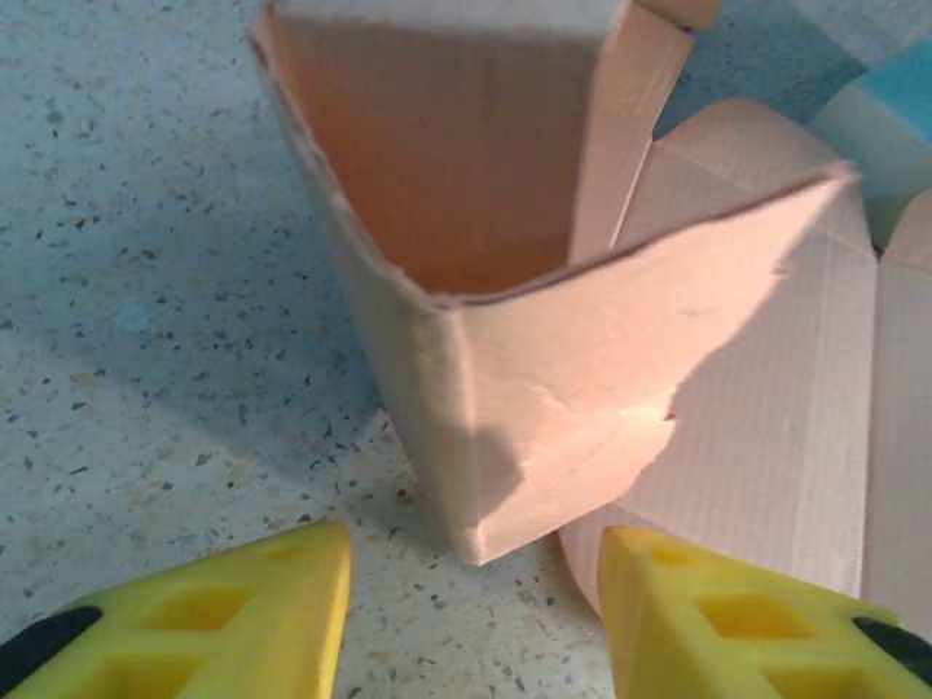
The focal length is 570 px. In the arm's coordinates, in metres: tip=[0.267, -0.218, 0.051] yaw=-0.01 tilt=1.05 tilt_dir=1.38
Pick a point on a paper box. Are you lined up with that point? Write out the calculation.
Paper box: pixel (583, 393)
Where the gripper would land if it went straight down: (418, 594)
Gap right in the picture ≈ 0.003 m
Gap up in the picture ≈ 0.013 m
Picture right, in the arm's axes = (cos(yaw), sin(yaw)) = (cos(-0.01), sin(-0.01)) = (1.000, -0.010)
Picture up, in the arm's axes = (-sin(yaw), cos(yaw)) = (0.010, 1.000)
Move = gap right × picture right + gap up × picture up = 0.003 × (1.000, -0.010) + 0.013 × (0.010, 1.000) = (0.003, 0.013) m
Goal = tip + move = (0.267, -0.218) + (0.003, 0.013) = (0.270, -0.205) m
Distance to move = √(0.003² + 0.013²) = 0.013 m
Lined up (within 0.02 m)? 0.013 < 0.02, so yes
